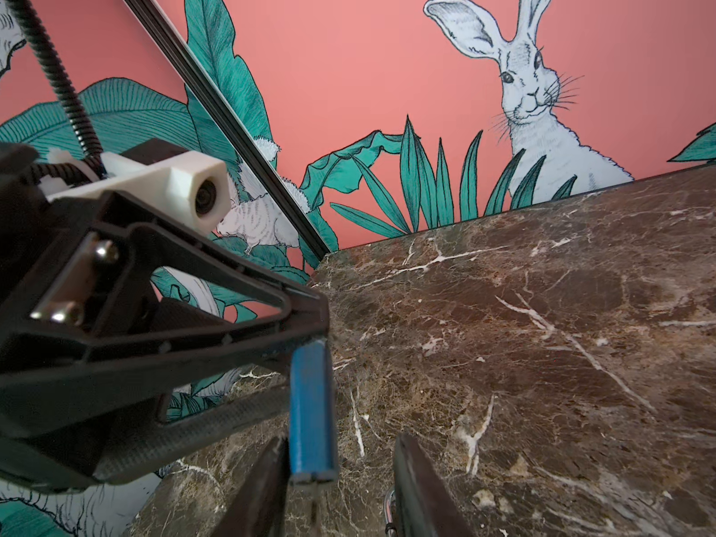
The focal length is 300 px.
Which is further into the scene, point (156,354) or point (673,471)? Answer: Point (673,471).
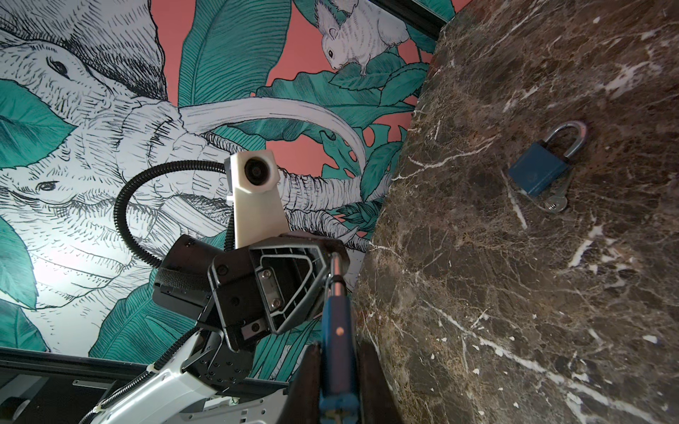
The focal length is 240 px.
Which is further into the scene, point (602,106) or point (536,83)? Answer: Point (536,83).
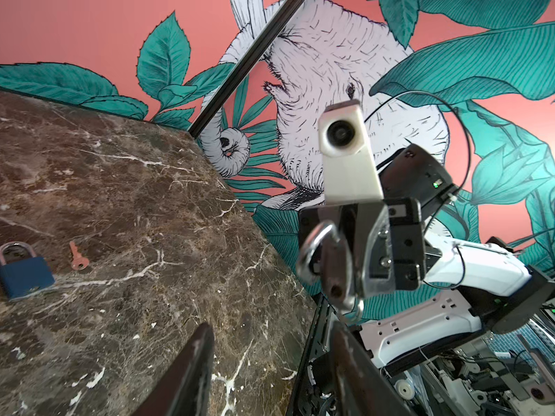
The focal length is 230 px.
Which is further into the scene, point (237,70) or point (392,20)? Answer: Point (237,70).
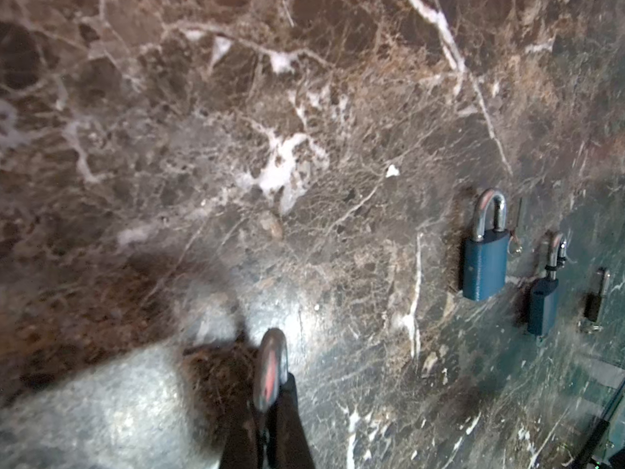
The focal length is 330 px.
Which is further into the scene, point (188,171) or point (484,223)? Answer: Point (484,223).
